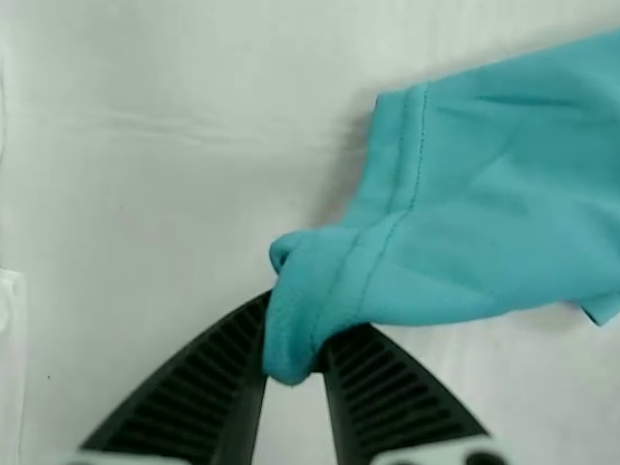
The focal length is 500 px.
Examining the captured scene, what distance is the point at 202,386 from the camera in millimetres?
97

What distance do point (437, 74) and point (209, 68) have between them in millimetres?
99

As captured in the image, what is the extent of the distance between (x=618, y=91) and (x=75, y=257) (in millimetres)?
228

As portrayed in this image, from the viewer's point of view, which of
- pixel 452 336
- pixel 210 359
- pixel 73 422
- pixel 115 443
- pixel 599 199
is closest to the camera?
pixel 115 443

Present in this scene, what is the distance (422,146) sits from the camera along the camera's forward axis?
178 millimetres

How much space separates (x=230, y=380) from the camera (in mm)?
99

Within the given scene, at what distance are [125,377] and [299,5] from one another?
17.9cm

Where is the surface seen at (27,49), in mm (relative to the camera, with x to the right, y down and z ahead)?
(-137, -89, 249)

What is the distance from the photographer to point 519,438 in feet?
0.603

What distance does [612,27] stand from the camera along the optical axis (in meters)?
0.183

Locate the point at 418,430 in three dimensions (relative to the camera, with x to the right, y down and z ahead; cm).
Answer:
(1.8, 3.3, 8.5)

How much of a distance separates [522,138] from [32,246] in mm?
219

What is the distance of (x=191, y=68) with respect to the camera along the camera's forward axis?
0.226 meters

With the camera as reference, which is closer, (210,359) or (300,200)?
(210,359)

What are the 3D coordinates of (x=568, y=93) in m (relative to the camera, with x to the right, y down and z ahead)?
(0.085, -0.046, 0.165)

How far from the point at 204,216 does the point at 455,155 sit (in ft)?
0.357

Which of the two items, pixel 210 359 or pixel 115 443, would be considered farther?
pixel 210 359

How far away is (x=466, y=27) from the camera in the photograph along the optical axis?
19.6 cm

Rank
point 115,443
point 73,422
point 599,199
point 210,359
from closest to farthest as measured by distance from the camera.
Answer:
point 115,443
point 210,359
point 599,199
point 73,422

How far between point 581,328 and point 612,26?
0.365 feet

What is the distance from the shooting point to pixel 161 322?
22.4cm

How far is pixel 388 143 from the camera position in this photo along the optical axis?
18.3 cm

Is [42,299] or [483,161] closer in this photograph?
[483,161]
